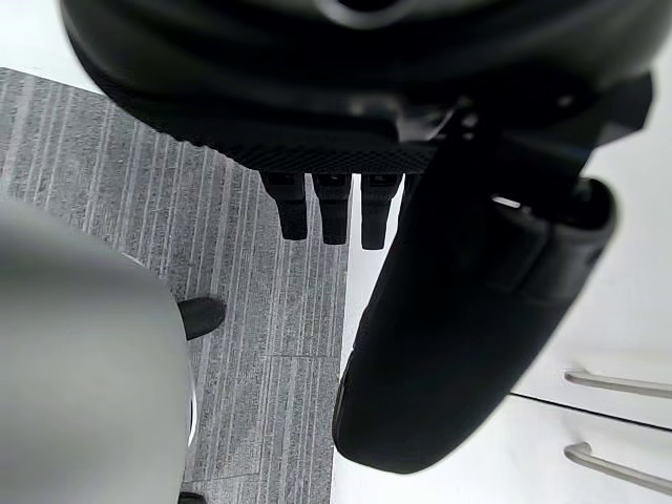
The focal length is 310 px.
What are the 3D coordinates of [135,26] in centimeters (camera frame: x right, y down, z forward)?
(-2.7, -3.0, 3.8)

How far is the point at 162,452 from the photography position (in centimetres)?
15.2

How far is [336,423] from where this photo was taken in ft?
0.21

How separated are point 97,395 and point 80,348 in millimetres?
21

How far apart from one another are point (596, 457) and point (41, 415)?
1.171 ft

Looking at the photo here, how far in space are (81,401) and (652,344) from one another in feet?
1.14

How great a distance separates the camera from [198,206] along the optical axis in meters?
0.59

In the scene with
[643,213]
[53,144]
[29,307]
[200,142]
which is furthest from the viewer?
[53,144]

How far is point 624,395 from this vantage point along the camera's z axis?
0.24 m

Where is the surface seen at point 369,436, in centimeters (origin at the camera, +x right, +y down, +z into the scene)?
(0.4, 3.3, 6.0)

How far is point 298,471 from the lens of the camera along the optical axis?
61.3 centimetres

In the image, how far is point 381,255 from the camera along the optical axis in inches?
23.51

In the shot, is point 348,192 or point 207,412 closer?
point 348,192

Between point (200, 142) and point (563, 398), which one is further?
point (563, 398)

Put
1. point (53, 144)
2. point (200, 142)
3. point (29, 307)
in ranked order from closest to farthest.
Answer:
point (200, 142) → point (29, 307) → point (53, 144)

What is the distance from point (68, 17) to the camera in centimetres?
3.9

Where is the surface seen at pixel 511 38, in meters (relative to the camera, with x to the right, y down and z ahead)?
(0.019, -0.027, 0.037)

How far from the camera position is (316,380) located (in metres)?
0.65

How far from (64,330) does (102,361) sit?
0.02 m

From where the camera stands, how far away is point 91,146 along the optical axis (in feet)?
1.72

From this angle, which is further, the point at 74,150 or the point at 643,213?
the point at 74,150

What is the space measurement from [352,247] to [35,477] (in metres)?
0.62

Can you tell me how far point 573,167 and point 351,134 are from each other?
3.3 cm
